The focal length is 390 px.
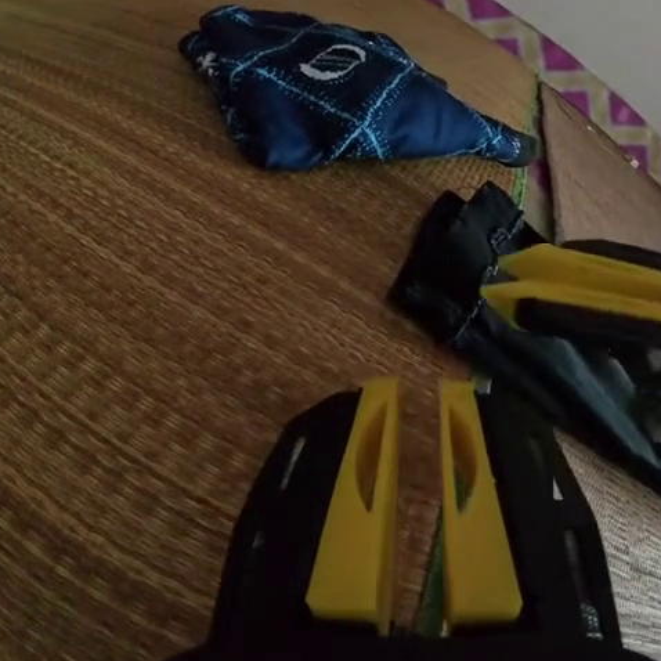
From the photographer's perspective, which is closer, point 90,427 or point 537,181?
point 90,427

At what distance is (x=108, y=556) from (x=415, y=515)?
17.5 cm

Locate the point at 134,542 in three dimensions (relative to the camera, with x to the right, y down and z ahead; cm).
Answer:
(-10.3, 9.9, 16.8)

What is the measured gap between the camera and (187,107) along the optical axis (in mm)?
381

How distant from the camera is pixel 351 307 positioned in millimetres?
299

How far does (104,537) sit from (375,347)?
0.210 metres

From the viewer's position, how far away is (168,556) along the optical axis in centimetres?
16.9

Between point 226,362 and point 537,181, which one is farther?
point 537,181

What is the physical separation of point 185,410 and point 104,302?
0.301ft

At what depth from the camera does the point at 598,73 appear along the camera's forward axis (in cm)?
159.1

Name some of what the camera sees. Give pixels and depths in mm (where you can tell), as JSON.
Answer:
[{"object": "folded blue garment", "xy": [336, 97], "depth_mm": 359}, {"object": "dark pants", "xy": [574, 378], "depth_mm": 351}, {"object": "woven mat", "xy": [32, 255]}]

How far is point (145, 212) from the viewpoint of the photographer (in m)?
0.286

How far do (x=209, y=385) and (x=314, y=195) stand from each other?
0.211 metres

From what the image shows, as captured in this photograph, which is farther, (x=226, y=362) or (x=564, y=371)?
(x=564, y=371)

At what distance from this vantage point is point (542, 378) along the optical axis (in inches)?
12.95

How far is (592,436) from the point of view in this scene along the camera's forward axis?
0.328 m

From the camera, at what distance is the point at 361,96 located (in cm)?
36.0

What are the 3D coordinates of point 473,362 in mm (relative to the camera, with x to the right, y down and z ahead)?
(117, 26, 307)
